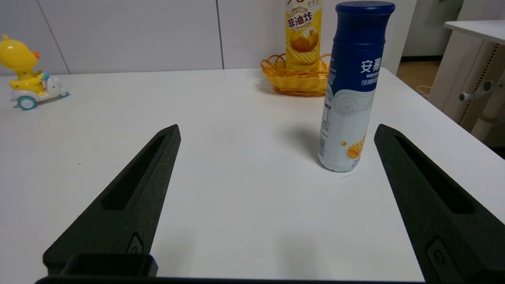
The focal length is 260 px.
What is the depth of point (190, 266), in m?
0.217
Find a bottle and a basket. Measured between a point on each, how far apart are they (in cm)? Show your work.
Bottle: at (363, 15), depth ~ 21.1 cm
Basket: at (293, 83), depth ~ 47.7 cm
Gap in the image plane ~ 1.9 cm
Depth gap = 47.7 - 21.1 = 26.6 cm
Total distance = sqrt(gap in the image plane**2 + depth gap**2) = sqrt(1.9**2 + 26.6**2) = 26.7 cm
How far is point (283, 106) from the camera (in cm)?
46.3
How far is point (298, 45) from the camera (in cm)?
44.4
